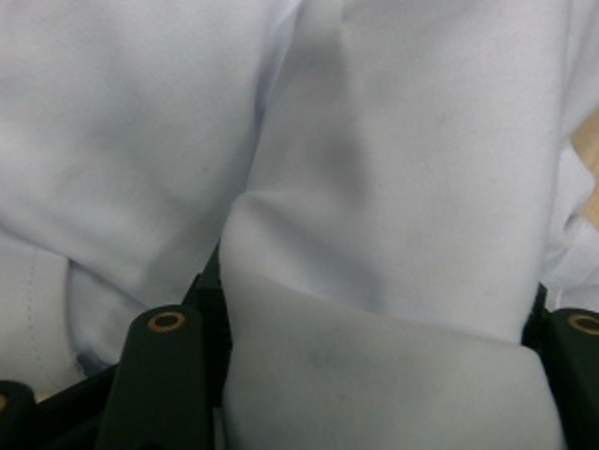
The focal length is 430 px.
<question>Checking: how far is the spot at <309, 194> from the cloth near <389, 283>?</question>
<answer>2.3 centimetres.</answer>
<question>The spot at <512, 180> is how far from the camera?</question>
<answer>6.7 centimetres.</answer>
<question>How far away does the spot at <406, 28> sit from the point where this was shot?</question>
<answer>7.8 centimetres.</answer>
<question>Along the viewing direction, how far away is the spot at <64, 327>?</question>
<answer>8.8 centimetres.</answer>
<question>camera to the cloth near <389, 283> distance pls</question>
<answer>6.8 centimetres.</answer>
<question>What's the depth to the spot at <299, 196>?</question>
<answer>8.0 centimetres.</answer>
